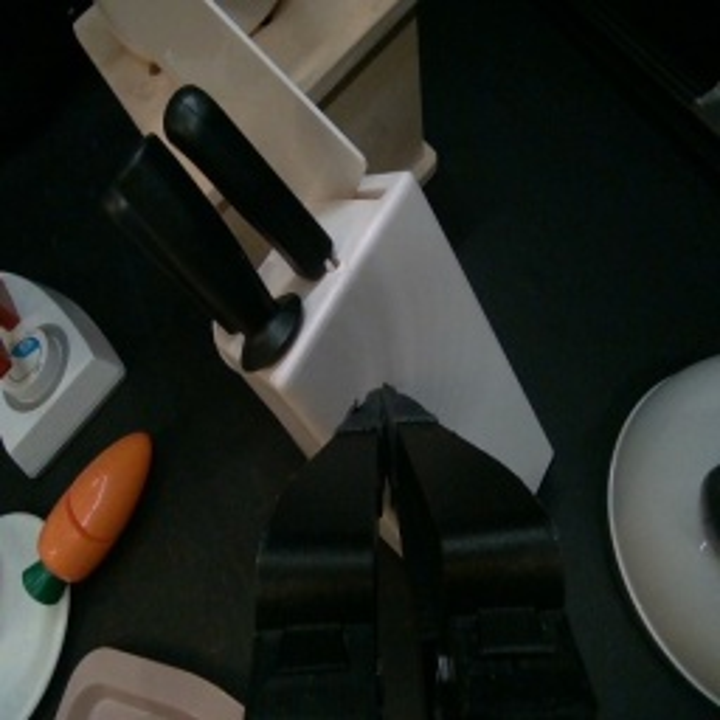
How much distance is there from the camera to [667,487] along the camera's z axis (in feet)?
0.622

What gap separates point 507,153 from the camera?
0.958ft

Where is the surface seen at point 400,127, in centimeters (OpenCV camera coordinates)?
(2.1, -9.3, 23.9)

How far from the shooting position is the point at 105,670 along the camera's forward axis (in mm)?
224

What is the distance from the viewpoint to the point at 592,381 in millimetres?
232

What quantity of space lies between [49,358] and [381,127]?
21.8 cm

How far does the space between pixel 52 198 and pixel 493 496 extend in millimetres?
411

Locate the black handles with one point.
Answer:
[232,203]

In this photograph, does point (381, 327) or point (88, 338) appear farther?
point (88, 338)

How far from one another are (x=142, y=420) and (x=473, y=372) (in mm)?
209

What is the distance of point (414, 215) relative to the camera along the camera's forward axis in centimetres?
14.2

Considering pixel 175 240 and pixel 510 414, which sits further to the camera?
pixel 510 414

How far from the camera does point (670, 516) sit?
18.6 centimetres

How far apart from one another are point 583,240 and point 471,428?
0.144 m

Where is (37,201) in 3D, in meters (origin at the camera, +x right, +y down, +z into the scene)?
(-0.269, -0.097, 0.362)

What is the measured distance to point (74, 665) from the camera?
0.763 feet

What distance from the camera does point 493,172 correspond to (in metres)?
0.288

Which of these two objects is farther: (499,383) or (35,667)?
(35,667)
